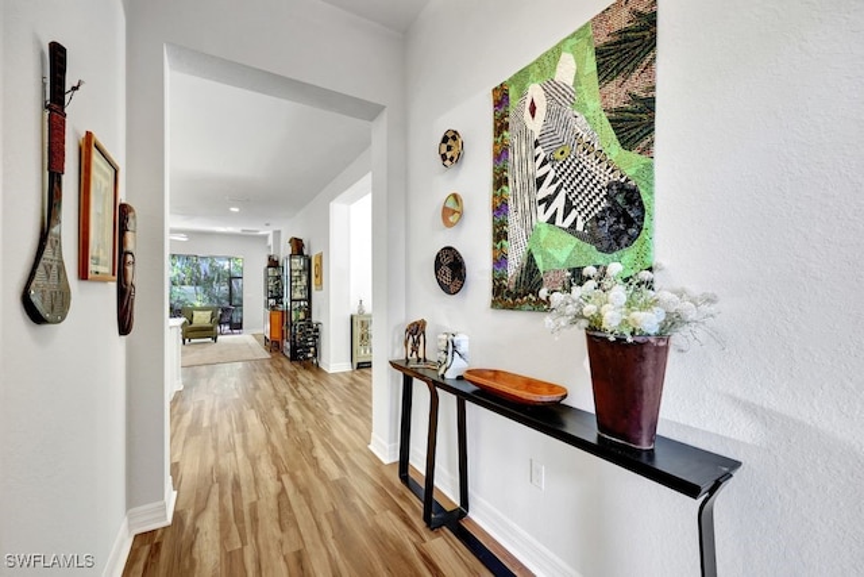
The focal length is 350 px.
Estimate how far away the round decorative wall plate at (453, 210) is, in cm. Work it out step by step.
Endpoints: (454, 192), (450, 228)
Actual size ≈ 21.2 cm
Size in pixels = √((454 - 450)² + (228 - 192)²) = 36 px
Depth = focal length × actual size / size in pixels = 350 × 21.2 / 36 = 206.1 cm
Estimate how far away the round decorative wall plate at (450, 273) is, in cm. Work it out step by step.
Endpoints: (443, 247), (457, 293)
Actual size ≈ 28.7 cm
Size in pixels = √((457 - 443)² + (293 - 247)²) = 48 px
Depth = focal length × actual size / size in pixels = 350 × 28.7 / 48 = 209.3 cm
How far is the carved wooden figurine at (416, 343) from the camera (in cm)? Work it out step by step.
Endpoints: (419, 319), (419, 362)
Actual size ≈ 28.6 cm
Size in pixels = 362 - 319 = 43 px
Depth = focal length × actual size / size in pixels = 350 × 28.6 / 43 = 232.8 cm
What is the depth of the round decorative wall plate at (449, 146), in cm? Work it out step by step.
Endpoints: (456, 129), (445, 167)
Actual size ≈ 22.9 cm
Size in pixels = √((456 - 445)² + (167 - 129)²) = 40 px
Depth = focal length × actual size / size in pixels = 350 × 22.9 / 40 = 200.4 cm
